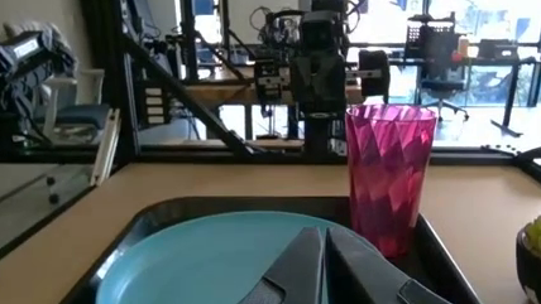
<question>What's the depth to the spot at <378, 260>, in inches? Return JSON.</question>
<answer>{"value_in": 3.2}</answer>
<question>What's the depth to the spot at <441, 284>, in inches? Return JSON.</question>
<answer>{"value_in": 14.7}</answer>
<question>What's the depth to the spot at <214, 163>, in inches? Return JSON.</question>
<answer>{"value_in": 31.8}</answer>
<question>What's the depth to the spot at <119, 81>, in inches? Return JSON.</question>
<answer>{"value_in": 30.5}</answer>
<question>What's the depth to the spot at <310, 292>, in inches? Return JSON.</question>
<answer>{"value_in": 2.7}</answer>
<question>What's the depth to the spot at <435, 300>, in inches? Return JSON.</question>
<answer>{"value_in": 2.5}</answer>
